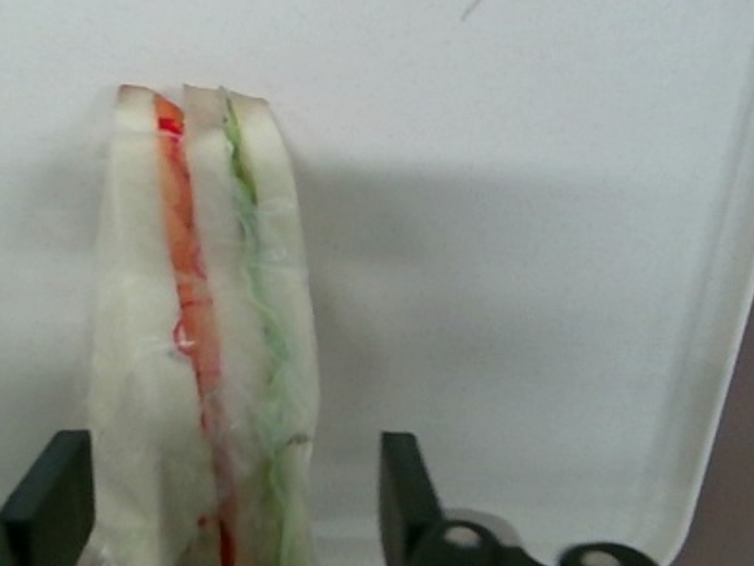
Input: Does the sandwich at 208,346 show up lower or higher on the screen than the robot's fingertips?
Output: higher
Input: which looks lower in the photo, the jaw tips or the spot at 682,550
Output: the spot at 682,550
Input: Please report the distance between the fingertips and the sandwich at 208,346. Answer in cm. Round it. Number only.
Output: 3
